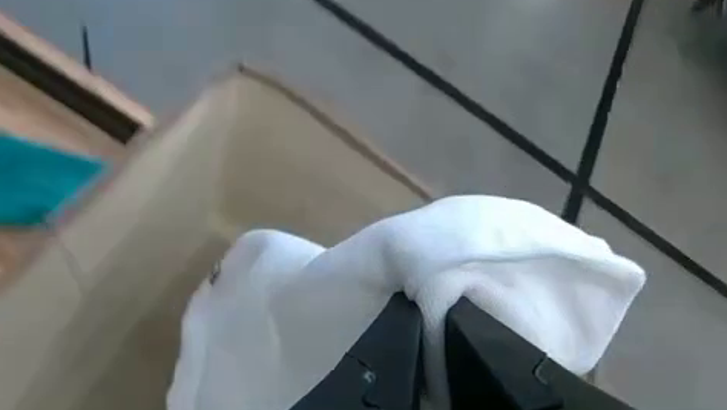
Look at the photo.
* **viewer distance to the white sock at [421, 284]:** 10 cm
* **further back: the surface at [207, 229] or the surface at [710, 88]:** the surface at [710, 88]
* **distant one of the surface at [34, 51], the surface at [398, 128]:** the surface at [398, 128]
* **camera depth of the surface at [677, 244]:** 204 cm
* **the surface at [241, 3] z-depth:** 180 cm
